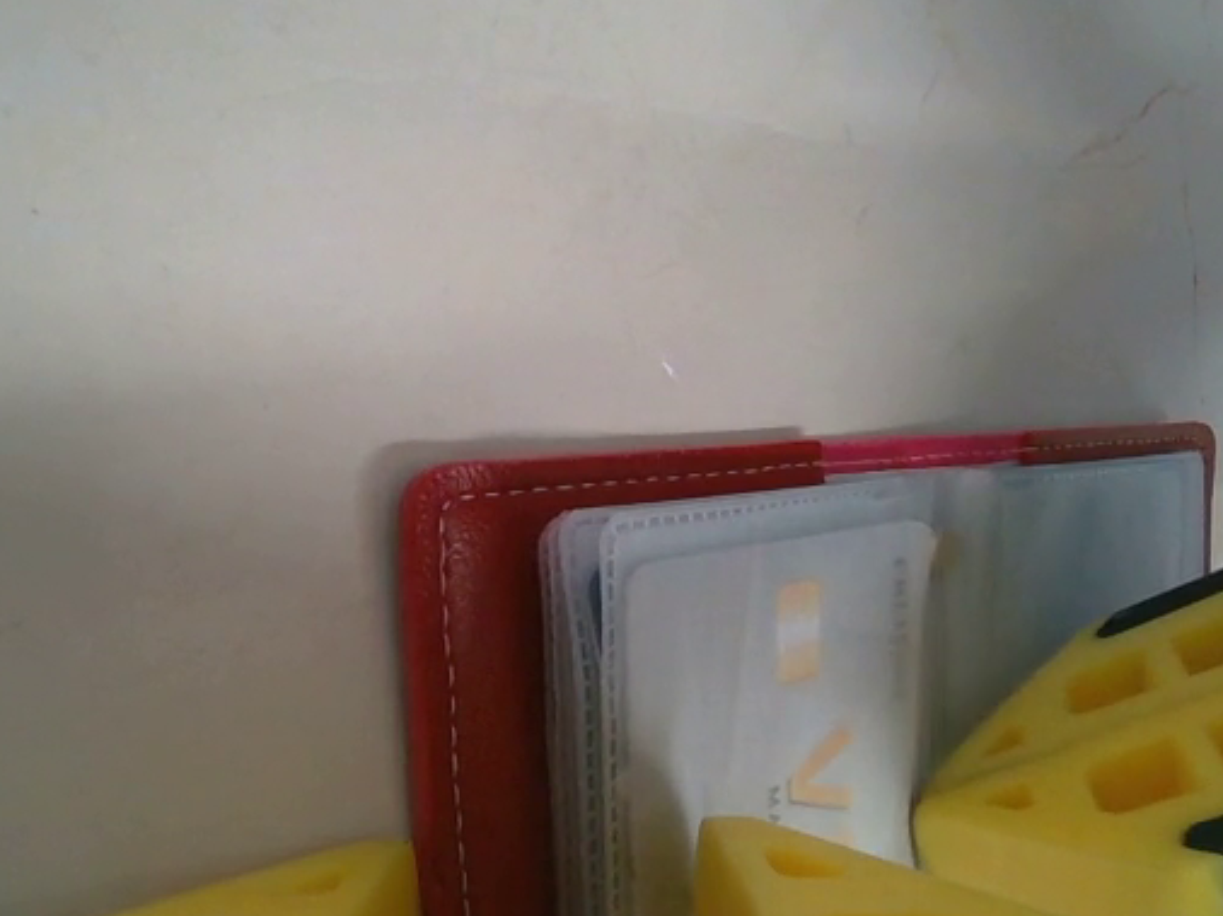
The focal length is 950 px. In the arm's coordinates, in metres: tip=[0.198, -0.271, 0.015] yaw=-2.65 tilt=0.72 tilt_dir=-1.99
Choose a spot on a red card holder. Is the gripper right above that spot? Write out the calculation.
Red card holder: pixel (487, 731)
Where the gripper would land: (551, 864)
Gap right in the image ≈ -0.008 m
Gap up in the image ≈ 0.015 m
Image right, in the arm's axes = (cos(yaw), sin(yaw)) = (cos(-2.65), sin(-2.65)) = (-0.882, -0.472)
Image up, in the arm's axes = (-sin(yaw), cos(yaw)) = (0.472, -0.882)
Move = gap right × image right + gap up × image up = -0.008 × (-0.882, -0.472) + 0.015 × (0.472, -0.882) = (0.014, -0.009) m
Goal = tip + move = (0.198, -0.271) + (0.014, -0.009) = (0.212, -0.280) m
Distance to move = √(0.014² + (-0.009)²) = 0.017 m
Lined up (within 0.02 m)? 0.017 < 0.02, so yes
